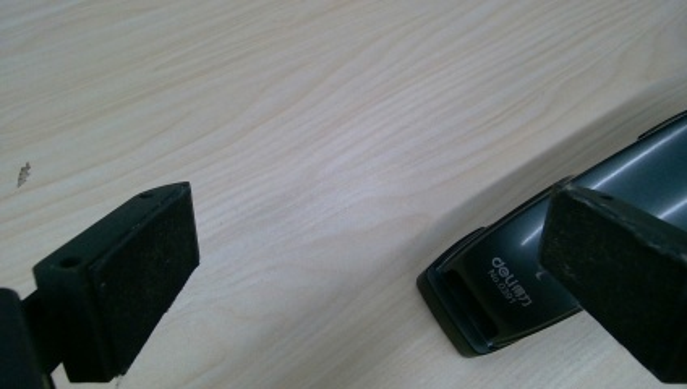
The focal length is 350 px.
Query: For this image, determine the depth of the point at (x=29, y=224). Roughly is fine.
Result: 8 inches
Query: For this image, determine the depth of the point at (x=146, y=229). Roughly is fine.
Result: 3 inches
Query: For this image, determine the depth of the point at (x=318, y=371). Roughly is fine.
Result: 6 inches
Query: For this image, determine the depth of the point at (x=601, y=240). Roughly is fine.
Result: 3 inches
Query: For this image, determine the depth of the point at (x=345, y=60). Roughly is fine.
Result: 10 inches
